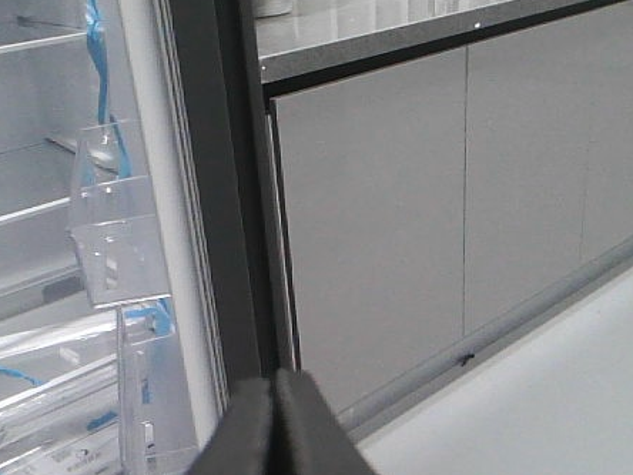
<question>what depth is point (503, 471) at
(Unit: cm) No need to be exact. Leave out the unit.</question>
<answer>121</answer>
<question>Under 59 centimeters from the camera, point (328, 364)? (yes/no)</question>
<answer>No</answer>
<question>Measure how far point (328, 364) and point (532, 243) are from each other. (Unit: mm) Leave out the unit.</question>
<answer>753</answer>
